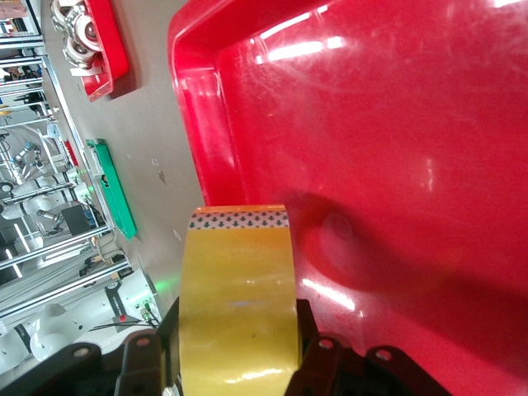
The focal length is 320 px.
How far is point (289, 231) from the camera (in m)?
0.167
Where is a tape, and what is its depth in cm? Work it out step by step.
Pixel: (239, 280)
Edge pixels: (179, 302), (296, 300)
Size in pixels = sqrt((296 - 179)**2 + (302 - 300)**2) = 117 px
Physical size ~ 5.4 cm
Distance from the camera = focal length * physical size / size in pixels = 320 * 5.4 / 117 = 14.8 cm
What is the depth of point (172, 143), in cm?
40.0
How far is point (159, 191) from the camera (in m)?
0.558
